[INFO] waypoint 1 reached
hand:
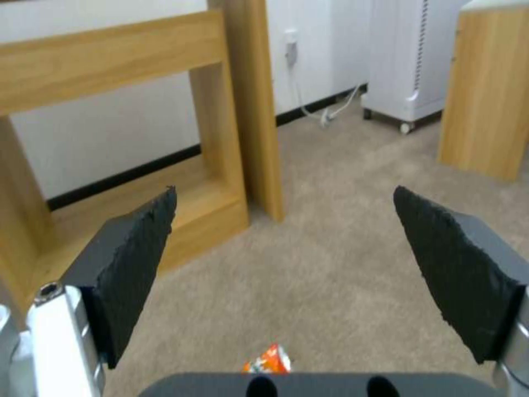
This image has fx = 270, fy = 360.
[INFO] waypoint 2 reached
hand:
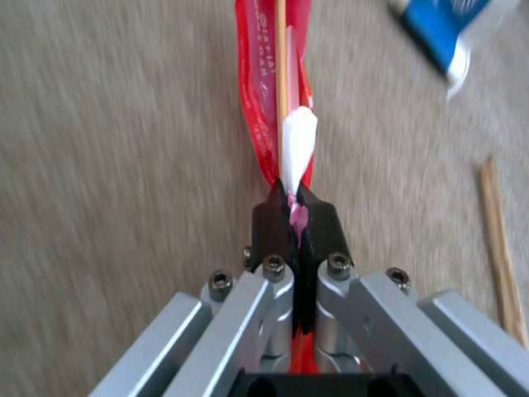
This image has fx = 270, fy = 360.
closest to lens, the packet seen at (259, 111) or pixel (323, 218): pixel (323, 218)
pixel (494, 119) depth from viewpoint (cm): 36
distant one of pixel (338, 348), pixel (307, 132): pixel (307, 132)
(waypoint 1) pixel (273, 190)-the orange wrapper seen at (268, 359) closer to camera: orange wrapper seen at (268, 359)
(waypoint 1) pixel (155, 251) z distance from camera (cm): 11
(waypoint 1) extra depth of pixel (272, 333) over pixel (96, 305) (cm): 50
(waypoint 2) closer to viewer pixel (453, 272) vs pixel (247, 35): pixel (247, 35)
